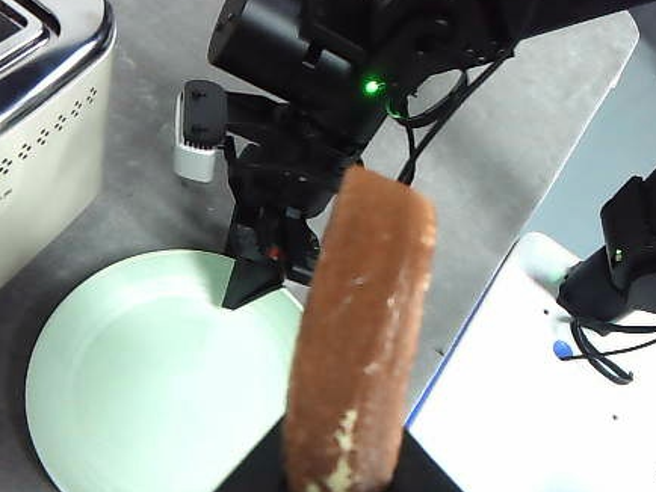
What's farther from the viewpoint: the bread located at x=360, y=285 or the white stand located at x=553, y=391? The white stand is the farther one.
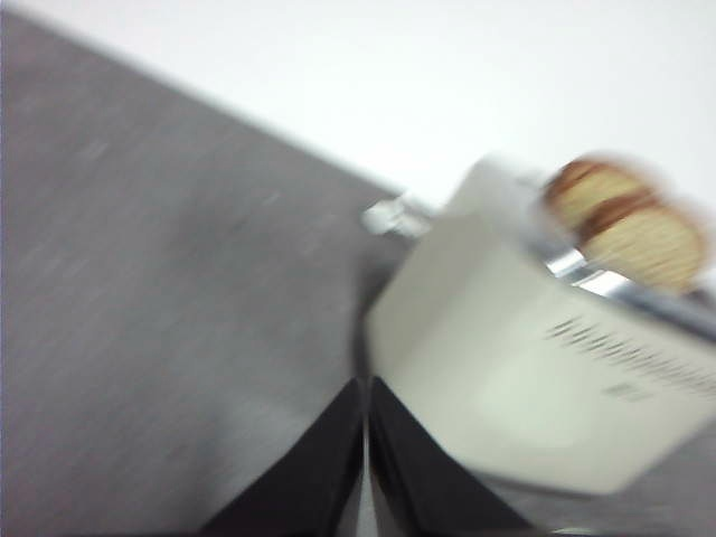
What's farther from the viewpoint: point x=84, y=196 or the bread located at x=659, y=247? Point x=84, y=196 is the farther one.
